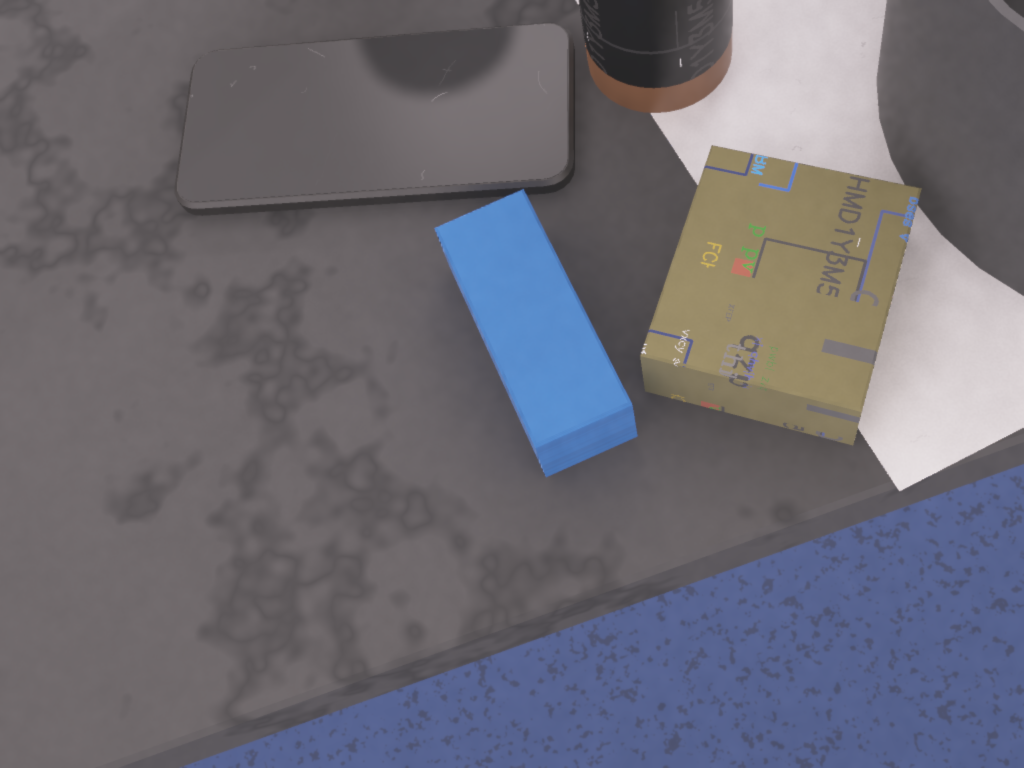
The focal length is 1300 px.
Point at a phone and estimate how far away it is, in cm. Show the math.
Position in the image: (379, 120)
Endpoints: (182, 131), (574, 106)
Size in pixels = √((574 − 182)² + (131 − 106)²) = 393 px
True size ≈ 14.9 cm
Distance from the camera = focal length × true size / size in pixels = 1300 × 14.9 / 393 = 49.3 cm
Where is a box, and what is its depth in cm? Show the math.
Position in the image: (780, 292)
Endpoints: (742, 416), (809, 165)
Size in pixels = √((809 − 742)² + (416 − 165)²) = 260 px
True size ≈ 8.4 cm
Distance from the camera = focal length × true size / size in pixels = 1300 × 8.4 / 260 = 42.0 cm
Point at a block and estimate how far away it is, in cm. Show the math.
Position in the image: (537, 333)
Endpoints: (482, 207), (595, 454)
Size in pixels = √((595 − 482)² + (454 − 207)²) = 272 px
True size ≈ 9.1 cm
Distance from the camera = focal length × true size / size in pixels = 1300 × 9.1 / 272 = 43.5 cm
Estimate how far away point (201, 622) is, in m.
0.418
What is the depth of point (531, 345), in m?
0.409
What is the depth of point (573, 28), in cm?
49.2
